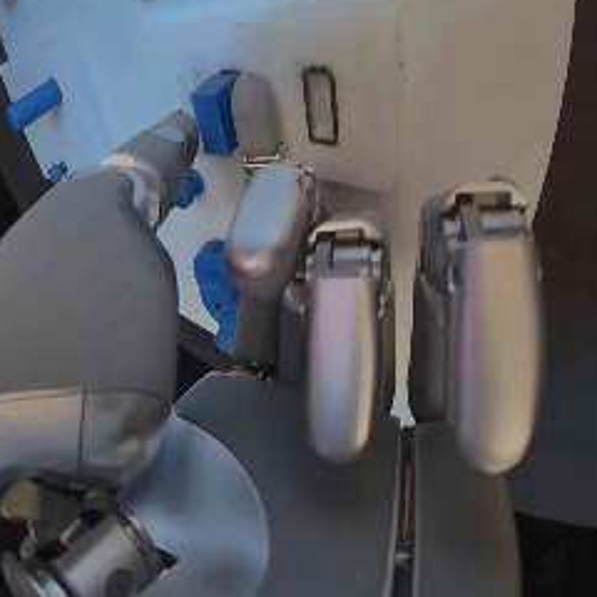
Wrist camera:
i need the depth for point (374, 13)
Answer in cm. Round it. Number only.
9
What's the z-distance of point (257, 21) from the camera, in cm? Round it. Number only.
10
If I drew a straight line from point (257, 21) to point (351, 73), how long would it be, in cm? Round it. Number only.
4
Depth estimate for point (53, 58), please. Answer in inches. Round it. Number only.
6
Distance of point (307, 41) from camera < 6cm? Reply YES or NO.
NO
